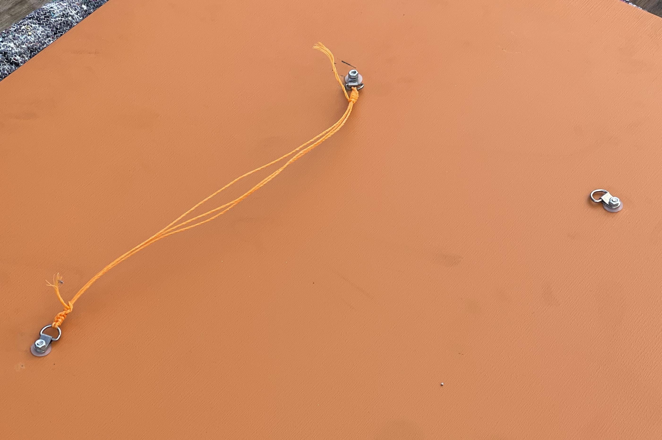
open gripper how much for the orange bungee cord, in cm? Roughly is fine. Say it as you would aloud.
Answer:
two centimetres
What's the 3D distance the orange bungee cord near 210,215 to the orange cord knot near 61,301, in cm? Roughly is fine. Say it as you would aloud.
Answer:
seventeen centimetres
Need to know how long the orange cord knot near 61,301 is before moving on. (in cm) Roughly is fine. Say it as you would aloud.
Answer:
five centimetres
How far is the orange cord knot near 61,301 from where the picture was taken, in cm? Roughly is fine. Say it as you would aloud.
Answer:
seventy-seven centimetres
